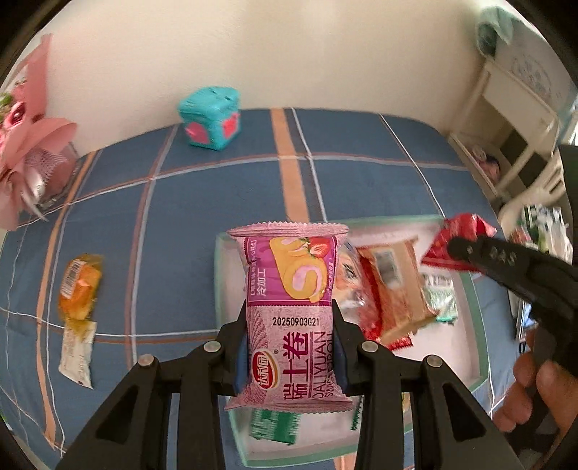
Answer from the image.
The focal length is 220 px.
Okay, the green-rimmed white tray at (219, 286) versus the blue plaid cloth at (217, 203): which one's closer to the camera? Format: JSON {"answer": "green-rimmed white tray"}
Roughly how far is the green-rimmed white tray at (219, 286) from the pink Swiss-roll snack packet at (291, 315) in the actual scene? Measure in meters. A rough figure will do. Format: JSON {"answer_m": 0.13}
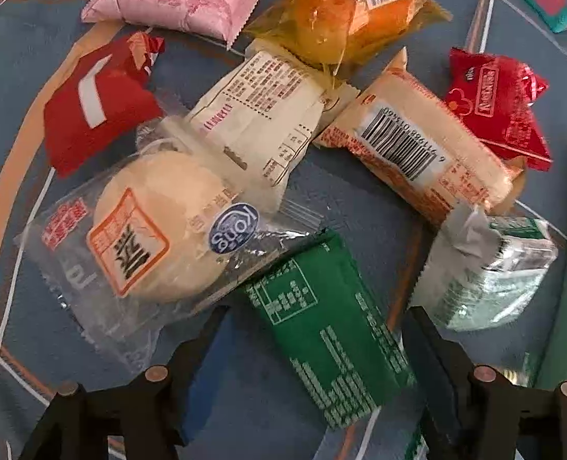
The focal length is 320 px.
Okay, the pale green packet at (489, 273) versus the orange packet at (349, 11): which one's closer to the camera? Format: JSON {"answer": "pale green packet"}
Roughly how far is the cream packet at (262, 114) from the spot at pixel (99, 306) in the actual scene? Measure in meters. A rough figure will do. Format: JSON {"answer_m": 0.10}
